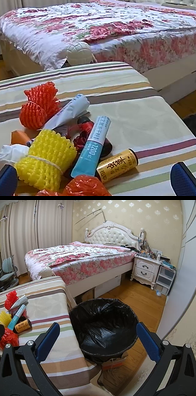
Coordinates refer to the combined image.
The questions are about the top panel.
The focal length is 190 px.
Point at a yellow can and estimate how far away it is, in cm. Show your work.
Location: (117, 165)
Endpoints: (111, 156), (121, 175)
Size in pixels = sqrt((121 - 111)**2 + (175 - 156)**2) = 21 px
Real size ~ 2.4 cm
Depth = focal length * real size / size in pixels = 190 * 2.4 / 21 = 21.7 cm
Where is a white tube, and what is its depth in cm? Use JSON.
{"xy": [70, 110], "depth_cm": 27.5}
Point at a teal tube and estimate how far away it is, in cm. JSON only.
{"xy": [92, 150], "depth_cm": 20.8}
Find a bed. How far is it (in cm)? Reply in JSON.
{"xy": [106, 30], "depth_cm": 78.9}
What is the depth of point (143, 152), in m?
0.242
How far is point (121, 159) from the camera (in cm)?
20.6
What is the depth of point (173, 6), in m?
1.703
